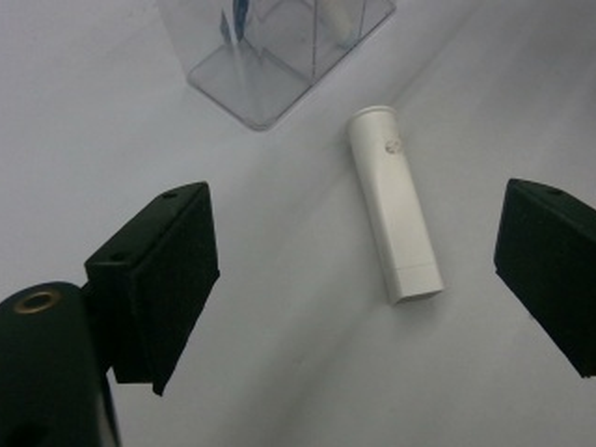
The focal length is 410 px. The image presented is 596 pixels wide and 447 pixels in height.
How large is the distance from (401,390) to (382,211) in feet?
0.246

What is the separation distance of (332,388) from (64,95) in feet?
0.670

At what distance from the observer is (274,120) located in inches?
8.47

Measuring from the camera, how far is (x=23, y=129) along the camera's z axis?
0.218 meters

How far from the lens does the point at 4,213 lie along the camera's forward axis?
0.200 m

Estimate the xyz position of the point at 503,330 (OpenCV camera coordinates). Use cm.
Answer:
(9.1, 4.7, 17.2)

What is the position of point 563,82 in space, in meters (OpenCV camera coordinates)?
(0.155, -0.082, 0.223)

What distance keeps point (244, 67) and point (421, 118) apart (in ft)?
0.328

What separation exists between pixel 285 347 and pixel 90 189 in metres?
0.122

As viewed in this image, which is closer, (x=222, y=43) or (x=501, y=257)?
(x=501, y=257)

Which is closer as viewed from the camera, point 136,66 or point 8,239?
point 8,239

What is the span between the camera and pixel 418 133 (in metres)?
0.212

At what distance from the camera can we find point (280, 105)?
211mm

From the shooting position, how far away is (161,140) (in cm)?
21.4

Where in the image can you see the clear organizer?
(280, 56)

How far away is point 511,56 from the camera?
9.09 inches

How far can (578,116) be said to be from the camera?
214mm
